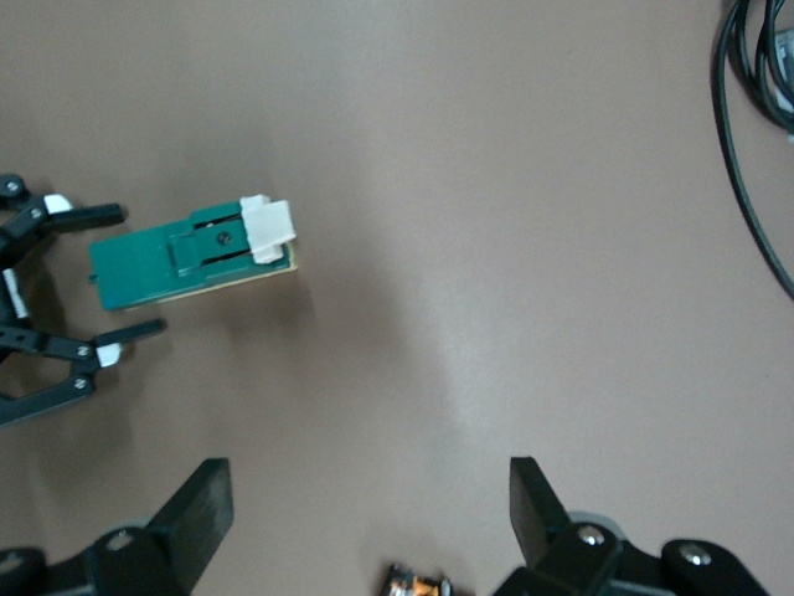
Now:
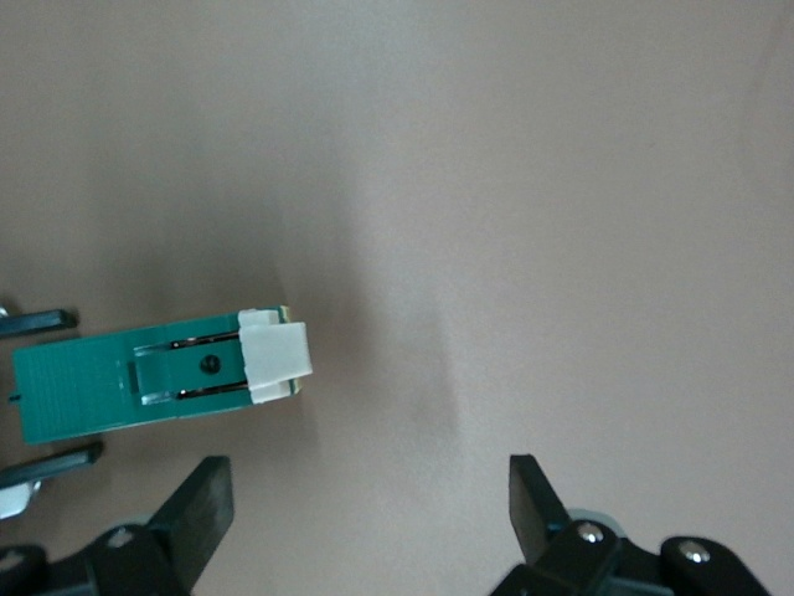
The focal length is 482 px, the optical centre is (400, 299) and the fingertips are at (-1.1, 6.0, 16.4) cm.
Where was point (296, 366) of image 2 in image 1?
[283, 231]
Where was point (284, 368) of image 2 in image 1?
[275, 234]
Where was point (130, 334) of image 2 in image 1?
[166, 226]
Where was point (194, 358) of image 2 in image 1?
[212, 235]
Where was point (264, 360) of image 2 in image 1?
[261, 230]
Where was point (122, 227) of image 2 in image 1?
[154, 154]
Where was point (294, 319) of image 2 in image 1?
[280, 199]
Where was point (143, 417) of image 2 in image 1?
[182, 285]
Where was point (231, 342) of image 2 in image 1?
[237, 221]
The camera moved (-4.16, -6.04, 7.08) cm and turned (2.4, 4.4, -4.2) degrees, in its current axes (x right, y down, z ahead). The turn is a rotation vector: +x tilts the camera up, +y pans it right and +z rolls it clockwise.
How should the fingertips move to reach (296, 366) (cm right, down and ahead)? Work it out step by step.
Same point in image 1: (283, 231)
Lens distortion: small
Without the rotation = (283, 231) rotated by (-2.4, -4.4, 4.2) degrees = (248, 240)
Parallax in y = 240 - 366 = -126 px
Pixels from centre = 240 - 299 = -59 px
Depth = (focal length · move down - pixels from centre · move ahead) / parallax = (482 · (-6.04) - (-59) · 7.08) / (-126) = (-2911.28 - (-417.72)) / (-126) = -2493.56 / (-126) = 19.8 cm
Right of the camera = (x - centre x) · depth / focal length = (296 - 400) · 19.8 / 482 = -4.3 cm
Down from the camera = (y - centre y) · depth / focal length = (366 - 299) · 19.8 / 482 = 2.8 cm
From the fingertips = (right, down, depth) - fingertips = (-4.3, 2.8, 19.8) - (-1.1, 6.0, 16.4) = (-3.2, -3.2, 3.4) cm
Between the fingers? no
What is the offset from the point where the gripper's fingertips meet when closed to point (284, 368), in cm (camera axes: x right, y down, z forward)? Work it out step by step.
Same point in image 1: (275, 234)
Lens distortion: small
Without the rotation = (275, 234) rotated by (-2.4, -4.4, 4.2) degrees = (240, 243)
Parallax in y = 243 - 368 = -125 px
Pixels from centre = 243 - 299 = -56 px
Depth = (focal length · move down - pixels from centre · move ahead) / parallax = (482 · (-6.04) - (-56) · 7.08) / (-125) = (-2911.28 - (-396.48)) / (-125) = -2514.8 / (-125) = 20.1 cm
Right of the camera = (x - centre x) · depth / focal length = (284 - 400) · 20.1 / 482 = -4.8 cm
Down from the camera = (y - centre y) · depth / focal length = (368 - 299) · 20.1 / 482 = 2.9 cm
From the fingertips = (right, down, depth) - fingertips = (-4.8, 2.9, 20.1) - (-1.1, 6.0, 16.4) = (-3.7, -3.1, 3.7) cm
Between the fingers? no
